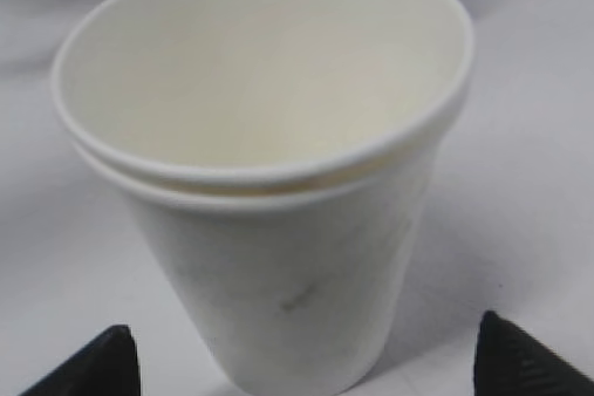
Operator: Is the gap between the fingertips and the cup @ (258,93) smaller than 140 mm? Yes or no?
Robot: yes
